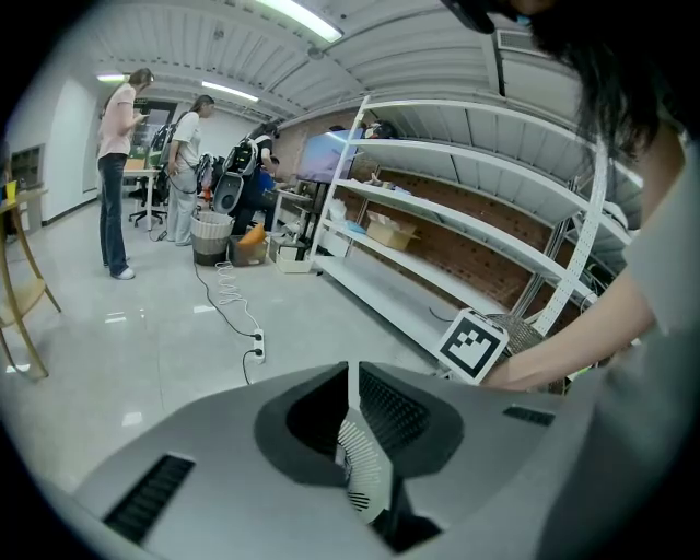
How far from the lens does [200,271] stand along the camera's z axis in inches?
43.46

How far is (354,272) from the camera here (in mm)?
1836

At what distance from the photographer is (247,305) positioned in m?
1.03

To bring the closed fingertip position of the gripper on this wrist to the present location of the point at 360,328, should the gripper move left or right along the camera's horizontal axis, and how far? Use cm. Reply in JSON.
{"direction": "right", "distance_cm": 6.8}

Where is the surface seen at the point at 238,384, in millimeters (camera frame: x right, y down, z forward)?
(-495, 452, 580)

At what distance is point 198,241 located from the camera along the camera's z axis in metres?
1.05

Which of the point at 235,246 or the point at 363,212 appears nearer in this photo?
the point at 235,246

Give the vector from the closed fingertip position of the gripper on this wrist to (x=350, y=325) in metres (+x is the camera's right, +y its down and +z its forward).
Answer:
(-0.009, 0.281, 1.155)

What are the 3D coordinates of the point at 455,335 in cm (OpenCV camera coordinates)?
(12.2, 6.1, 16.9)

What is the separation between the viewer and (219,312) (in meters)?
0.87

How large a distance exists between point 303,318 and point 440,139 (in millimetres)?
2175

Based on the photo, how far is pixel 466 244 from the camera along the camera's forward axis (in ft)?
4.49

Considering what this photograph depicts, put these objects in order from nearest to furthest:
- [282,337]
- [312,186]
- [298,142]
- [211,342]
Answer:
1. [211,342]
2. [282,337]
3. [312,186]
4. [298,142]

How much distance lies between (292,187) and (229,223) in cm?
182.6

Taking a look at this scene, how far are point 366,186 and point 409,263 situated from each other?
2.439 feet

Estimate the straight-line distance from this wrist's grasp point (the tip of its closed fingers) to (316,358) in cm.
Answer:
89.1

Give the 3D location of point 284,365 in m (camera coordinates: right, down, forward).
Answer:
(-0.340, 0.431, 0.768)

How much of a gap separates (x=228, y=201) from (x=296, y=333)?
1.58 m

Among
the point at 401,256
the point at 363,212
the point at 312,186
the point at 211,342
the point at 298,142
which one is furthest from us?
the point at 298,142

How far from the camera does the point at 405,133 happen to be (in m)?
1.45

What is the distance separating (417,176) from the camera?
158.0cm

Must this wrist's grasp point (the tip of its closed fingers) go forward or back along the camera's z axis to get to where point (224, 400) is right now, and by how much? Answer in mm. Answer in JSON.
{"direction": "back", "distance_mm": 52}

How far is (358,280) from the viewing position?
167.0 cm

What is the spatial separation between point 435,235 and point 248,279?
1.84 meters

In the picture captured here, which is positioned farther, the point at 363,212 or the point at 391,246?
the point at 363,212

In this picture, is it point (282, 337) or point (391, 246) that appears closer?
point (282, 337)

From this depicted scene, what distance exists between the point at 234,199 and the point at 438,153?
1931mm
